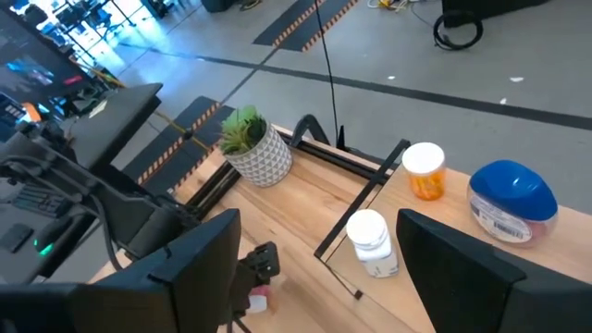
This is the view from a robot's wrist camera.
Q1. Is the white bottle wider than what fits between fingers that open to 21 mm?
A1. yes

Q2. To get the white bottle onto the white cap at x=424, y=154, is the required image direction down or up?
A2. up

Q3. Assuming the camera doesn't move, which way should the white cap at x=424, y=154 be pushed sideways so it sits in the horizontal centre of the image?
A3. left

